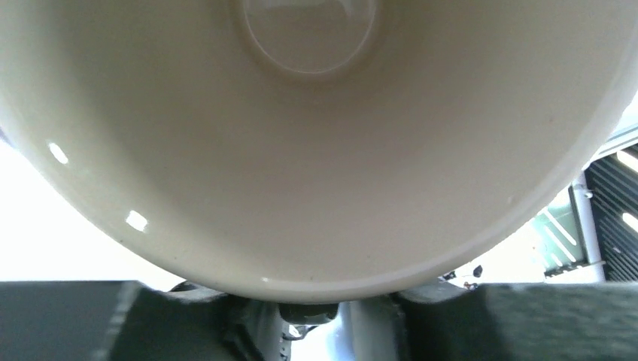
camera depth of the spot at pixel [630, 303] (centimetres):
3.2
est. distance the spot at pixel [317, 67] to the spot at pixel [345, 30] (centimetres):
2.0
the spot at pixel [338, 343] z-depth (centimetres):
56.3
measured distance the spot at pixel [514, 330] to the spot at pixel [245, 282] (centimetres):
4.6
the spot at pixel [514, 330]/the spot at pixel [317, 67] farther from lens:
spot at pixel [317, 67]
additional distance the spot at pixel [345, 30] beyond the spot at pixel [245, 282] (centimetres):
8.2
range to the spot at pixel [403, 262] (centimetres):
6.2
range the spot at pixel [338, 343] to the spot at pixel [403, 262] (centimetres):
56.4
